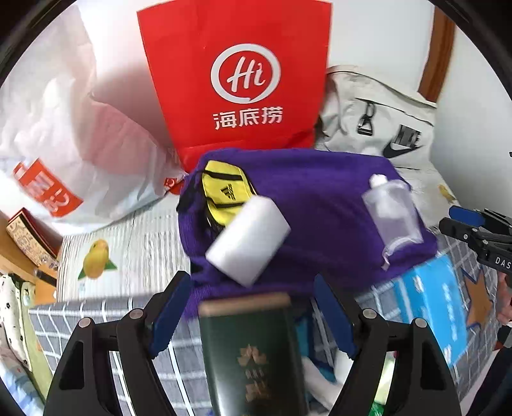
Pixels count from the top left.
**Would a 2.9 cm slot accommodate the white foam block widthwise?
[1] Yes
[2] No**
2

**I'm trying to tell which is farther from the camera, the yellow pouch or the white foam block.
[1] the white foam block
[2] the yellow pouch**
2

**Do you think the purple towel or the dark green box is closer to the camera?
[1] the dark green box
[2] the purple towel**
1

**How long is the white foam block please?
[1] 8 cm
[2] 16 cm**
1

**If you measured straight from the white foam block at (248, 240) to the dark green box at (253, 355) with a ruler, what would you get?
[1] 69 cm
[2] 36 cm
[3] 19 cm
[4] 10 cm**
4

